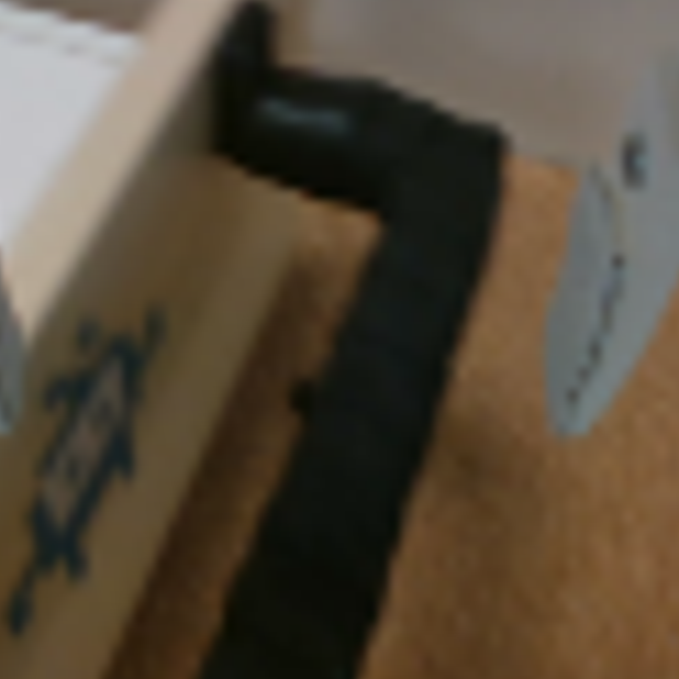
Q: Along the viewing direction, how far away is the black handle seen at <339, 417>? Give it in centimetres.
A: about 23.8 centimetres
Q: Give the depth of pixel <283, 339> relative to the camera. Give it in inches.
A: about 17.5 inches
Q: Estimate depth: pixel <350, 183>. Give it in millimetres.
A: about 290 millimetres
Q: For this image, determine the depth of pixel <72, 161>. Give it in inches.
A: about 9.8 inches
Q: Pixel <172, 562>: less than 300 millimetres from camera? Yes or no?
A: no
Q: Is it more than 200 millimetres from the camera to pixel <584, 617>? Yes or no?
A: yes
